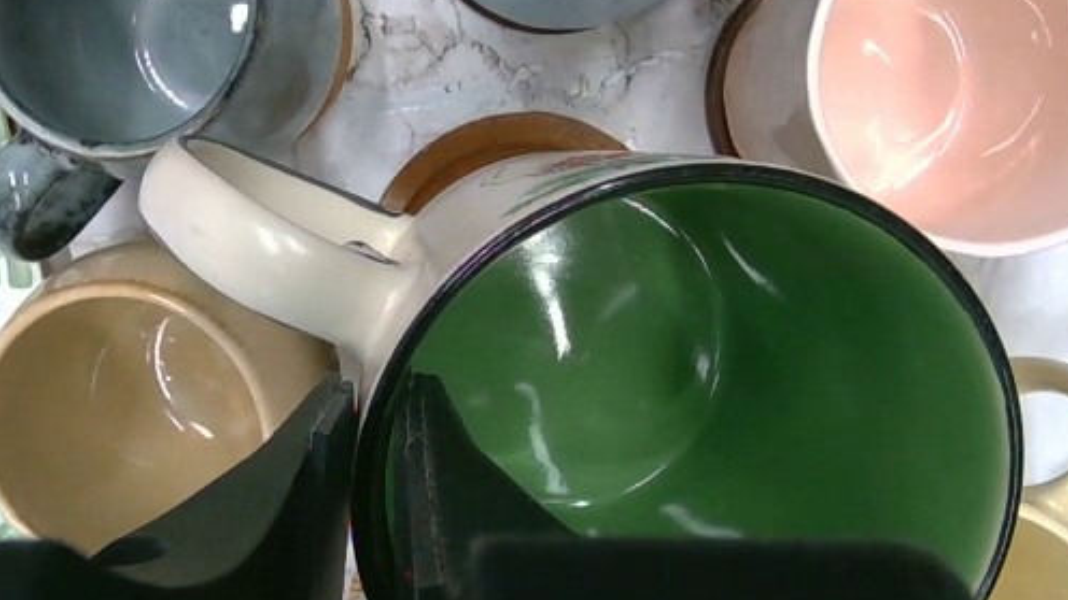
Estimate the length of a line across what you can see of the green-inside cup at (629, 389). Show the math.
True size ≈ 9.7 cm
Edge pixels: (373, 400), (1010, 375)
Size in the image = √((1010 − 373)² + (400 − 375)²) = 637 px
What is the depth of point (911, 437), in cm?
15.0
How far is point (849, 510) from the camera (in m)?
0.16
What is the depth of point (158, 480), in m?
0.28
